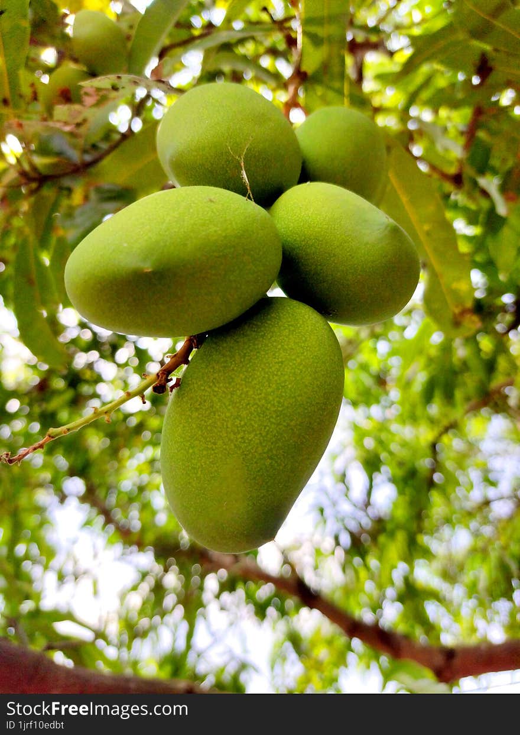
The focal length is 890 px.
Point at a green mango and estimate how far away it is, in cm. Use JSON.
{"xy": [251, 423], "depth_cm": 32.0}
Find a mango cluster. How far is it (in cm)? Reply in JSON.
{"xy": [227, 281], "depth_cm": 31.8}
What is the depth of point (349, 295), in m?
0.350
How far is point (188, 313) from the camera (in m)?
0.316
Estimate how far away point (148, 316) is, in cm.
31.4
